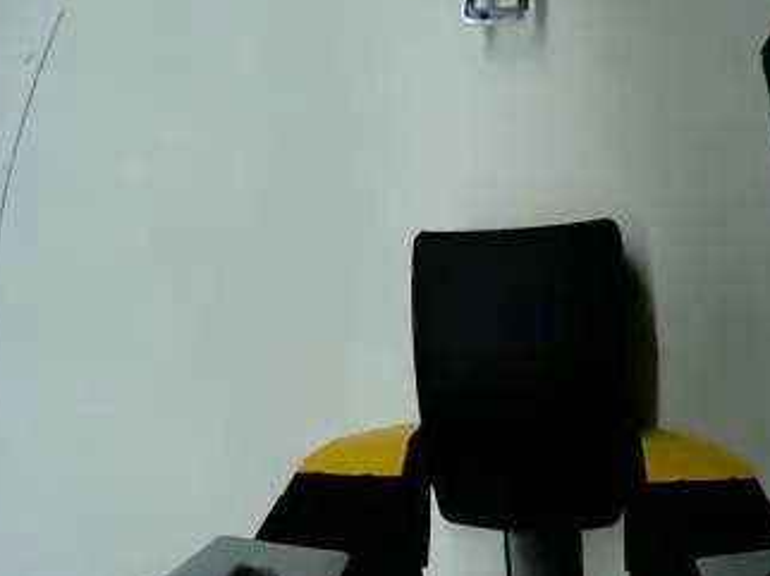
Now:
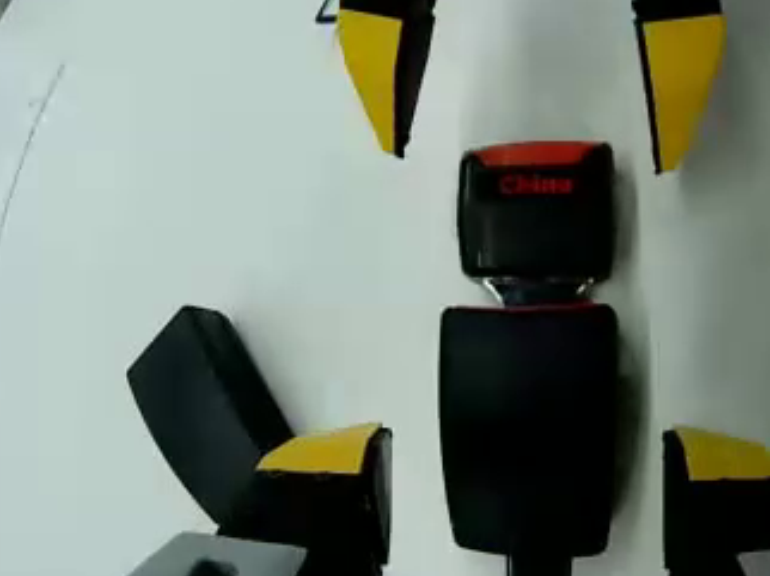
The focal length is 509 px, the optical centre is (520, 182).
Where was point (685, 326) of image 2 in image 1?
out of view
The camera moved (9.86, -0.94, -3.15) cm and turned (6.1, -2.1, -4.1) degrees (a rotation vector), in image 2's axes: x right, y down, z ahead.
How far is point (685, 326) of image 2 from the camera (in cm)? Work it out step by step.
In image 1: out of view, so can't triangulate
Depth ≈ 15.1 cm
